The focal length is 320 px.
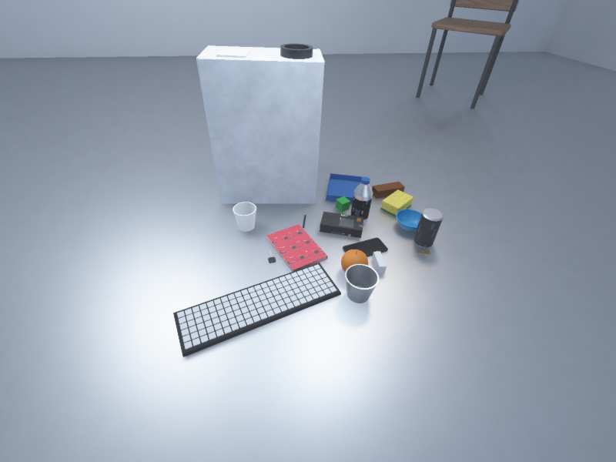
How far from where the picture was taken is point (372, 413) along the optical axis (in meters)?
0.671

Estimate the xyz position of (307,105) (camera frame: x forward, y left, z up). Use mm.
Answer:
(1006, 1, 395)

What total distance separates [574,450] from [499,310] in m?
0.332

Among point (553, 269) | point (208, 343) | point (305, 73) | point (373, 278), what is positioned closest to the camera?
point (208, 343)

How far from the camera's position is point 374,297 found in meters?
0.907

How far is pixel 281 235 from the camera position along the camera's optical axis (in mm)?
1078

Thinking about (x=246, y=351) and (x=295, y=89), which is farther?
(x=295, y=89)

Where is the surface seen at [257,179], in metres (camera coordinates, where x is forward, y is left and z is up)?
(1.167, 0.185, 0.190)

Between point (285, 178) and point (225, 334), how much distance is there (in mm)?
604

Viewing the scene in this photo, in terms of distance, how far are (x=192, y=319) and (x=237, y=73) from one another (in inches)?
27.71

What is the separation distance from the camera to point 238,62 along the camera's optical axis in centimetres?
91.8

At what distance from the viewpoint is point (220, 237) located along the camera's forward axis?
1.079 m

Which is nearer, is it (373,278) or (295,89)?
(373,278)

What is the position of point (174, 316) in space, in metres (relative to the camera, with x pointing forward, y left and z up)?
(0.821, 0.344, -0.219)

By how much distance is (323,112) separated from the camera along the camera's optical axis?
2.030m

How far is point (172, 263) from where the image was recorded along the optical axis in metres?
0.979

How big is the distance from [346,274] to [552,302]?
23.74 inches

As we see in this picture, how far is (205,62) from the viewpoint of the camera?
914 millimetres

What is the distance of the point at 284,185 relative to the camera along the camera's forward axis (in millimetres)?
1192

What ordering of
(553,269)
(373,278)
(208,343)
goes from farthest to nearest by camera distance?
(553,269), (373,278), (208,343)

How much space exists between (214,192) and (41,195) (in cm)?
65.0

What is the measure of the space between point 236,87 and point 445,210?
880mm

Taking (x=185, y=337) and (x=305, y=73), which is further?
(x=305, y=73)
